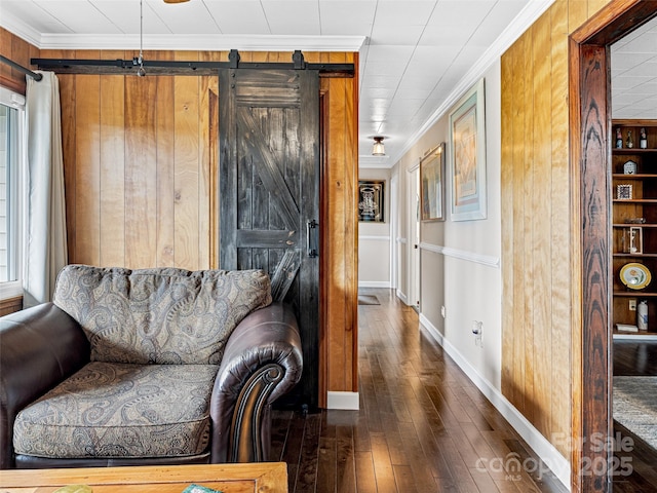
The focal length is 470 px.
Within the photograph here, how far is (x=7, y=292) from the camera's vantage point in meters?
2.81

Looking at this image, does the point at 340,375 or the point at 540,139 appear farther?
the point at 340,375

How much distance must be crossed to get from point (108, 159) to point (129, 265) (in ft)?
2.33

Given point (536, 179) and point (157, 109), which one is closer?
point (536, 179)

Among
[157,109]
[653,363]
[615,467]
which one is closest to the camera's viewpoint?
[615,467]

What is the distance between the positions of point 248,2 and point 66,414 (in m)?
2.17

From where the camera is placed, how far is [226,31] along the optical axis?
2.96 meters

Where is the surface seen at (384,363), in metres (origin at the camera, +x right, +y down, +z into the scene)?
(0.49, 1.02, 4.12)

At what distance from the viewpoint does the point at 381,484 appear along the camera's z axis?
215 centimetres

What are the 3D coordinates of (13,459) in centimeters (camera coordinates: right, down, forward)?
(-117, 79, 176)

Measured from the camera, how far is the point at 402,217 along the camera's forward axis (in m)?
7.79

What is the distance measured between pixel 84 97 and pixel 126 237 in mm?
957

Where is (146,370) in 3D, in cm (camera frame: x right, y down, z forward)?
(-84, 57, 218)

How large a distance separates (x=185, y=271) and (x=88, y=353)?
0.60 m

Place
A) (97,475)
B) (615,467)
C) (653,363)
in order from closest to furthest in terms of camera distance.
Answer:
1. (97,475)
2. (615,467)
3. (653,363)

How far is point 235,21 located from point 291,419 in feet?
7.99

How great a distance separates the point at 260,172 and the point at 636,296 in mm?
4551

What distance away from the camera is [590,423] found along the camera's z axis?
204 centimetres

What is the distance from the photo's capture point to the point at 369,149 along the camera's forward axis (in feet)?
23.7

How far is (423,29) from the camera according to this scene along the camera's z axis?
2840 millimetres

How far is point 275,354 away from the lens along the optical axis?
1.84m

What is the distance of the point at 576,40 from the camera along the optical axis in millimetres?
2076

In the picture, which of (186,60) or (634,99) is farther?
(634,99)
